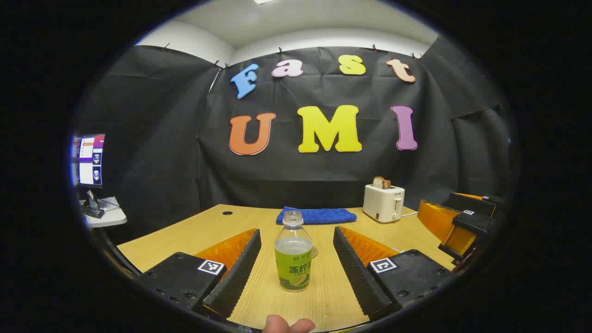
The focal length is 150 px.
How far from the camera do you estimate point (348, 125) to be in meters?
0.706

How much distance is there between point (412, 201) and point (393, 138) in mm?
427

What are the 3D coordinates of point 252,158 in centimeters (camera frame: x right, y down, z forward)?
(-23.6, -6.9, 78.1)

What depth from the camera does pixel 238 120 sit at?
2.682 feet

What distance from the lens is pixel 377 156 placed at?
27.09 inches

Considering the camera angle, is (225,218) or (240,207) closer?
(225,218)

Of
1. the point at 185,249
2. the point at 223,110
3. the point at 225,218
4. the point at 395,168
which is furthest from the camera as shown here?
the point at 223,110

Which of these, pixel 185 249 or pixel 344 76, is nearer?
pixel 185 249

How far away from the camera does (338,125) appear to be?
0.711 m

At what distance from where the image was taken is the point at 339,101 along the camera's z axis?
71.3 centimetres

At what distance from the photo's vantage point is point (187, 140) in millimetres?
757

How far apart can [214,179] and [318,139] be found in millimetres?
668

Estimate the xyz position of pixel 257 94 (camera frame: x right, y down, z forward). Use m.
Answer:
(-0.247, -0.558, 0.820)

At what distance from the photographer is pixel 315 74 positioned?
2.417ft

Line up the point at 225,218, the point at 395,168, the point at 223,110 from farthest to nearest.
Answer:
the point at 223,110, the point at 395,168, the point at 225,218

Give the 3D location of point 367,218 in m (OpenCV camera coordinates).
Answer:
(0.310, 0.235, 0.548)

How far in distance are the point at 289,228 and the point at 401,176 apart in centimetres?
78.9

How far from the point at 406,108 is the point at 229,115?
44.63 inches

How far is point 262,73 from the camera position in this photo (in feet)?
2.718

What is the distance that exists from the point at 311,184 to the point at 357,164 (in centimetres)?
26.0

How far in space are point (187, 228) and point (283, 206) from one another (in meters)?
0.492

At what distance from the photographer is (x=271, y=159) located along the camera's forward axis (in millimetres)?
763
